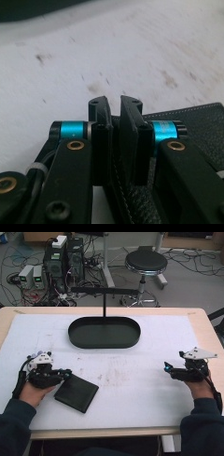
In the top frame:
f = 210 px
### Along the viewing direction, how far away is the wallet at 196,135?
0.155 m

### Checking: how far is the point at 80,8 from my camera right now?
0.220 m

### Is the point at 80,11 more than 0.3 m from where the picture was taken?
no

### Roughly how much farther back than the point at 18,160 is the point at 197,57?
0.121 m

### depth of the point at 208,128
0.166 m

### Camera distance of the point at 100,61?
0.181 m

### What is the direct line distance between the wallet at 196,135 and the point at 55,14?
0.172 m

